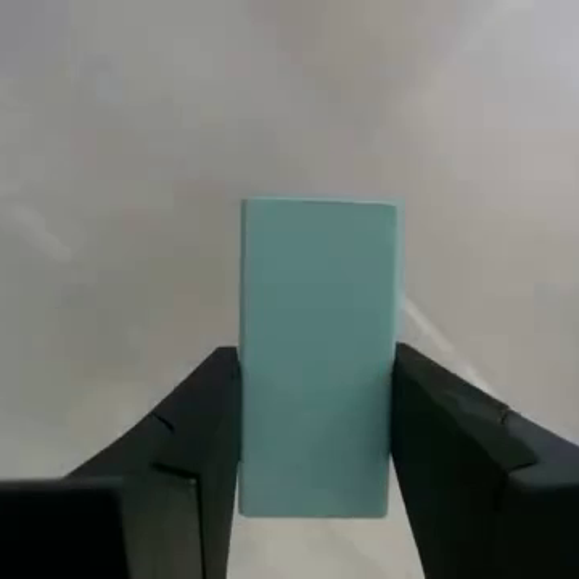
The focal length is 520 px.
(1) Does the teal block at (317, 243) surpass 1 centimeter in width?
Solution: yes
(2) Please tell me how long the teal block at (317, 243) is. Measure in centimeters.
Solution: 5.7
